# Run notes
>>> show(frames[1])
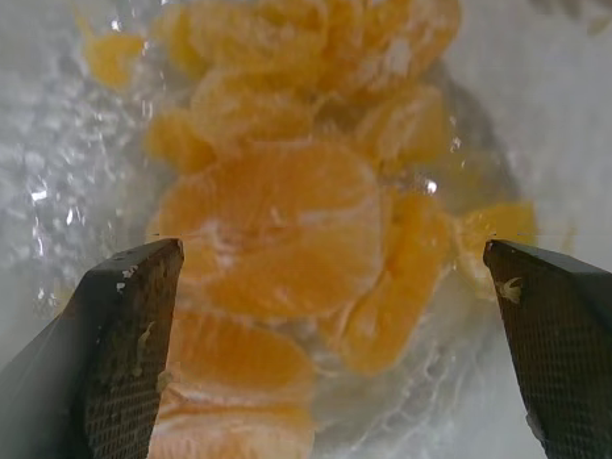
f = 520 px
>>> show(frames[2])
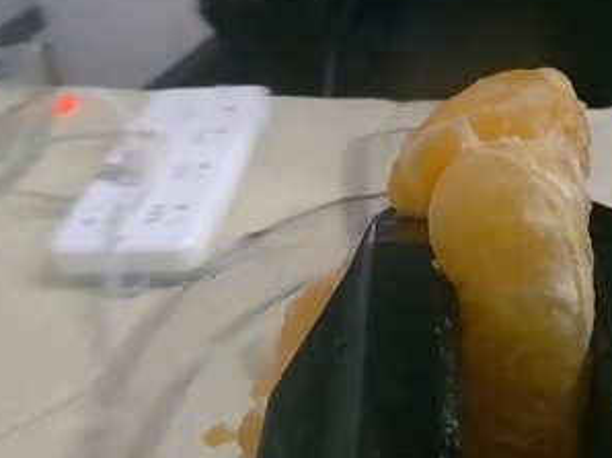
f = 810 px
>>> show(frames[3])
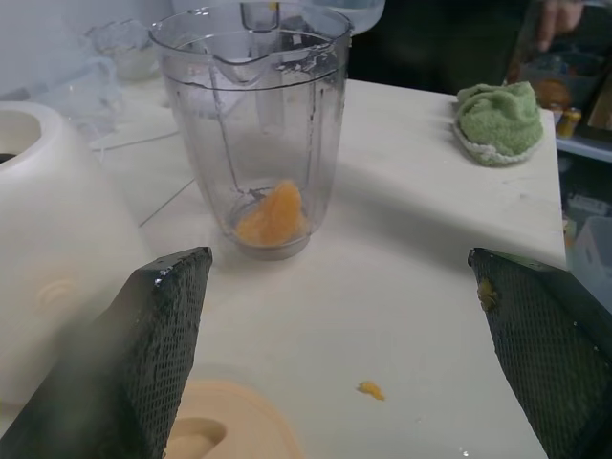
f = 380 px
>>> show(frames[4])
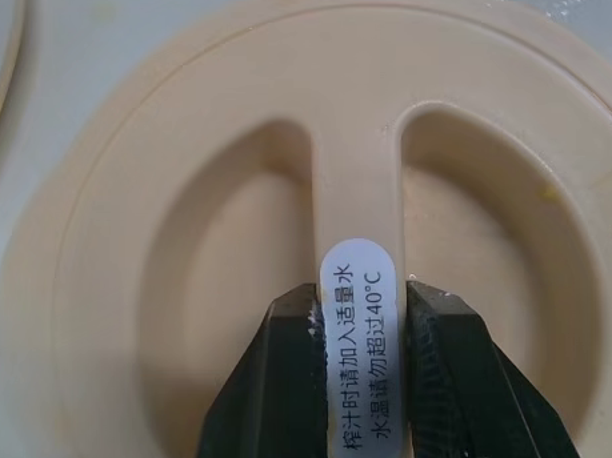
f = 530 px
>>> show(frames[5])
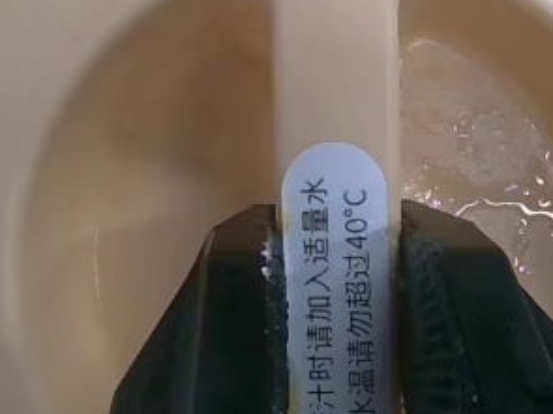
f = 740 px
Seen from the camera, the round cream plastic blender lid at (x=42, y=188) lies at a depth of 98 mm.
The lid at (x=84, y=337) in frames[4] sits 100 mm from the camera.
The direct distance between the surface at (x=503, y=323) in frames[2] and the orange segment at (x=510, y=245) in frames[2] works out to 7 mm.
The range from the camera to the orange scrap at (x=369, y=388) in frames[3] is 241 mm.
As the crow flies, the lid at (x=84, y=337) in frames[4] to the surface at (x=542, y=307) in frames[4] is 92 mm.
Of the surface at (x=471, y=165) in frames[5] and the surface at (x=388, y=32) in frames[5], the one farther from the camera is the surface at (x=471, y=165) in frames[5].
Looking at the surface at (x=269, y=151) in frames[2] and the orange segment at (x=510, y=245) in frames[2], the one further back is the surface at (x=269, y=151) in frames[2].
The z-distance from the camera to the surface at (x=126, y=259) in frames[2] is 439 mm.
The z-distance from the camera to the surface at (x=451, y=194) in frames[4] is 115 mm.
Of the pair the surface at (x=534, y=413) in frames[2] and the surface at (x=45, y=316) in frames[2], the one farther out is the surface at (x=45, y=316) in frames[2].
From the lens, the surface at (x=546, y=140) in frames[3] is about 488 mm away.
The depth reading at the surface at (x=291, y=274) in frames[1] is 117 mm.
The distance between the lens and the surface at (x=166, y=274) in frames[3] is 73 mm.
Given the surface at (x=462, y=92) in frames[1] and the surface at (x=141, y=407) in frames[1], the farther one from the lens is the surface at (x=462, y=92) in frames[1].
